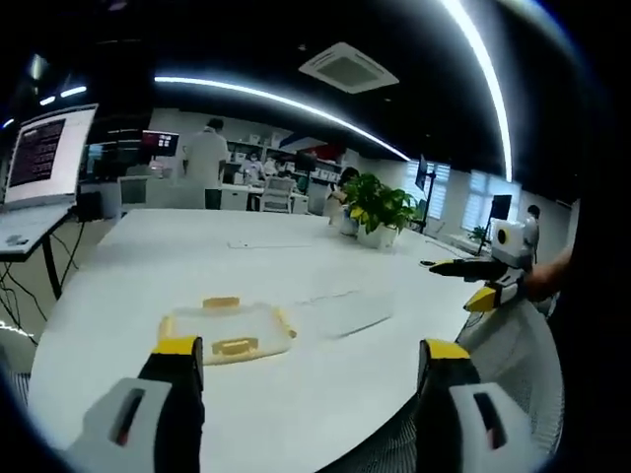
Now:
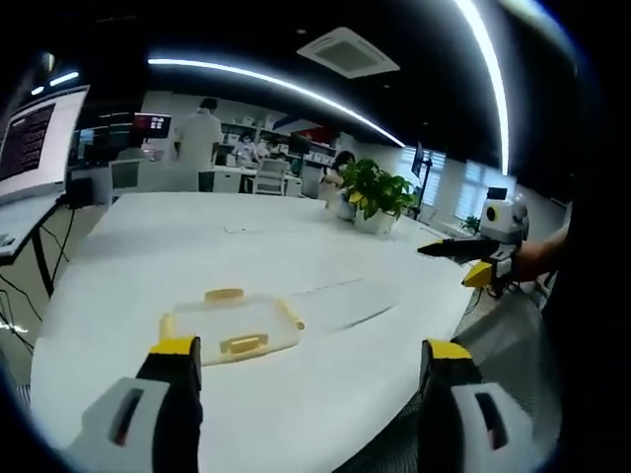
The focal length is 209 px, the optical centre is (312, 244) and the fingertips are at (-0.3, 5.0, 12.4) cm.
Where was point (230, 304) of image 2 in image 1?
[226, 311]
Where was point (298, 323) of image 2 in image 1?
[290, 331]
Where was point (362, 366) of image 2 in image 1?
[355, 372]
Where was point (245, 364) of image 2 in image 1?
[236, 365]
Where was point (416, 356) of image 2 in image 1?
[413, 364]
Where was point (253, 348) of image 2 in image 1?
[244, 351]
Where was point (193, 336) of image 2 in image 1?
[194, 336]
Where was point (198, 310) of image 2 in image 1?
[197, 316]
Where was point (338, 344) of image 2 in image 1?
[331, 351]
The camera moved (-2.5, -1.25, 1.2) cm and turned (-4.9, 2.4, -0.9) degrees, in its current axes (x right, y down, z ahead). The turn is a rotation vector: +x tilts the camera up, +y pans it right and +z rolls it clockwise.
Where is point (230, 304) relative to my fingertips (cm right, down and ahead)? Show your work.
In image 1: (226, 311)
Lens distortion: too large to triangulate
Estimated depth ≈ 30.5 cm
Right of the camera ≈ -13.1 cm
Down from the camera ≈ 9.4 cm
From the fingertips = (right, down, depth) - fingertips = (-13.1, 9.4, 30.5) - (-0.3, 5.0, 12.4) = (-12.8, 4.4, 18.1) cm
Would the fingertips close on that exact spot? no
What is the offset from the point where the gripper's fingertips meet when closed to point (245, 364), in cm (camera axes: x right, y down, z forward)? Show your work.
In image 1: (236, 365)
Lens distortion: too large to triangulate
Estimated depth ≈ 21.2 cm
Right of the camera ≈ -8.1 cm
Down from the camera ≈ 14.4 cm
From the fingertips = (right, down, depth) - fingertips = (-8.1, 14.4, 21.2) - (-0.3, 5.0, 12.4) = (-7.8, 9.4, 8.8) cm
Would the fingertips close on that exact spot? no
